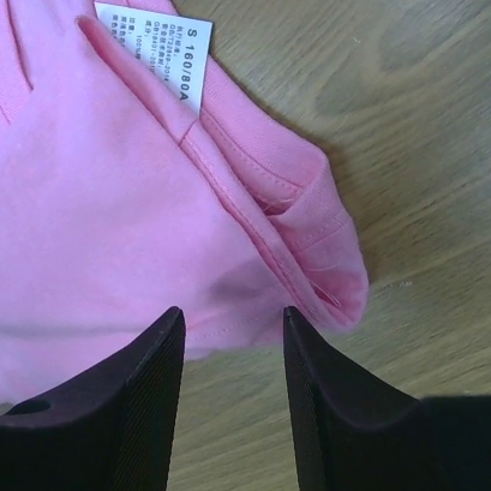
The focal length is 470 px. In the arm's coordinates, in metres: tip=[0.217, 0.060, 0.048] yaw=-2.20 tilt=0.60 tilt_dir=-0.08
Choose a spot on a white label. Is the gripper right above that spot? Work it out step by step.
White label: at (171, 43)
Where the gripper would land: (253, 292)
Offset right in the image ≈ -0.030 m
Offset up in the image ≈ 0.082 m
Image right, in the arm's axes = (cos(yaw), sin(yaw)) = (cos(-2.20), sin(-2.20)) = (-0.589, -0.808)
Image up, in the arm's axes = (-sin(yaw), cos(yaw)) = (0.808, -0.589)
Move = offset right × image right + offset up × image up = -0.030 × (-0.589, -0.808) + 0.082 × (0.808, -0.589) = (0.084, -0.024) m
Target = tip + move = (0.217, 0.060) + (0.084, -0.024) = (0.301, 0.036) m
Distance to move = √(0.084² + (-0.024)²) = 0.087 m
Lined up (within 0.02 m)? 0.087 ≥ 0.02, so no
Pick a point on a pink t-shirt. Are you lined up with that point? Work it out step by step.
Pink t-shirt: at (51, 203)
Where the gripper would land: (253, 292)
Offset right in the image ≈ -0.081 m
Offset up in the image ≈ 0.028 m
Image right, in the arm's axes = (cos(yaw), sin(yaw)) = (cos(-2.20), sin(-2.20)) = (-0.589, -0.808)
Image up, in the arm's axes = (-sin(yaw), cos(yaw)) = (0.808, -0.589)
Move = offset right × image right + offset up × image up = -0.081 × (-0.589, -0.808) + 0.028 × (0.808, -0.589) = (0.070, 0.049) m
Target = tip + move = (0.217, 0.060) + (0.070, 0.049) = (0.287, 0.109) m
Distance to move = √(0.070² + 0.049²) = 0.085 m
Lined up (within 0.02 m)? 0.085 ≥ 0.02, so no
